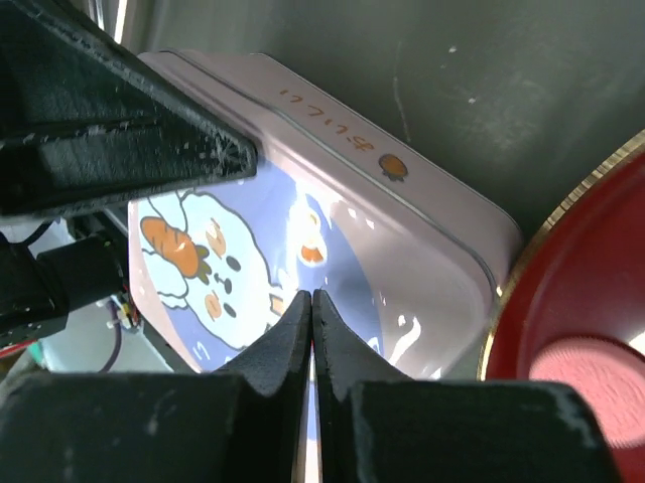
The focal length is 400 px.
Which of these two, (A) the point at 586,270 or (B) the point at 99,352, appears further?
(B) the point at 99,352

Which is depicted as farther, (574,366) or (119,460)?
(574,366)

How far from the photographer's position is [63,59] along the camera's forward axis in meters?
0.113

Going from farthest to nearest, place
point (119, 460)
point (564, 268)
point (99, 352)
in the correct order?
point (99, 352), point (564, 268), point (119, 460)

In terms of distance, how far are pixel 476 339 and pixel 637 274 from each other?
0.064m

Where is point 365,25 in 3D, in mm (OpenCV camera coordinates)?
(19, -96, 172)

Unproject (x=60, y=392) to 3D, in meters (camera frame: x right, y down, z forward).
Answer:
(-0.022, 0.012, 0.033)

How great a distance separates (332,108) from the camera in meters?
0.181

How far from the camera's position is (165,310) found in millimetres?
250

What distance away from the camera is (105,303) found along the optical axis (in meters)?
0.480

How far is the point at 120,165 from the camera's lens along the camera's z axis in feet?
0.420

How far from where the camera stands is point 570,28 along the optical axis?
129 mm

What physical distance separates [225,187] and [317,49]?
8.4cm

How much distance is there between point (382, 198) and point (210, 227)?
8.8 centimetres

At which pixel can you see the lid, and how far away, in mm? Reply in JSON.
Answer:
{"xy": [302, 221], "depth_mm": 148}

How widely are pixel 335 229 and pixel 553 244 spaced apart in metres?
0.080

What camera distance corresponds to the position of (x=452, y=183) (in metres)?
0.161

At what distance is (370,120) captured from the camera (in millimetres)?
185
